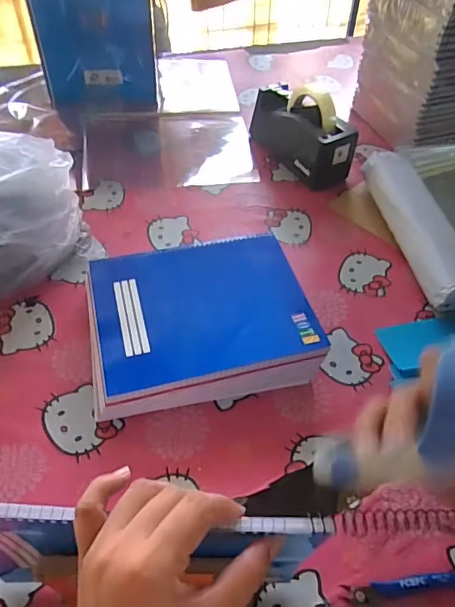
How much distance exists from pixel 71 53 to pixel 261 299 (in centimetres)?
63.9

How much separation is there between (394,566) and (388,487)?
7.2 centimetres

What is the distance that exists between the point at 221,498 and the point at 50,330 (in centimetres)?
41.6

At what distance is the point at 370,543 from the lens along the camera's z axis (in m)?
0.46

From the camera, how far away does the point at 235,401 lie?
1.807 ft

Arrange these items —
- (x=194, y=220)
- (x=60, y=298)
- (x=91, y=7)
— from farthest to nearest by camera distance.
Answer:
(x=91, y=7), (x=194, y=220), (x=60, y=298)

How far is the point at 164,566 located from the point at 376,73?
0.93m

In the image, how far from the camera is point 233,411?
54.3 cm

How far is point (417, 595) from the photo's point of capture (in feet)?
1.41

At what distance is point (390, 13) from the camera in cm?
81.9

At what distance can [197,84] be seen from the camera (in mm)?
1477

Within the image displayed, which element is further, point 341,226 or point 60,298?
point 341,226

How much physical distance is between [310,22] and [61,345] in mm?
1745

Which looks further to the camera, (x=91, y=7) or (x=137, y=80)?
(x=137, y=80)

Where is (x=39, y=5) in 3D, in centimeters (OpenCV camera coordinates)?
(-32.3, -51.1, 82.7)

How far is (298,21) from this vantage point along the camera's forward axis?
1832 millimetres

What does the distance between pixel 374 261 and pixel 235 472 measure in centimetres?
37.6

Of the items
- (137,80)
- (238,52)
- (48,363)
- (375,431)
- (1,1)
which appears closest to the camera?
(375,431)

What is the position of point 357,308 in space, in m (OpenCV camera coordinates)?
(0.177, 0.007, 0.650)

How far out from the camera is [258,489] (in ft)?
1.59

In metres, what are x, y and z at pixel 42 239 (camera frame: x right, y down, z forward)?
(-0.238, -0.082, 0.618)

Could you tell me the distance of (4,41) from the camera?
4.970 ft

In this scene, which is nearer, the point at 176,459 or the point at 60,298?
the point at 176,459
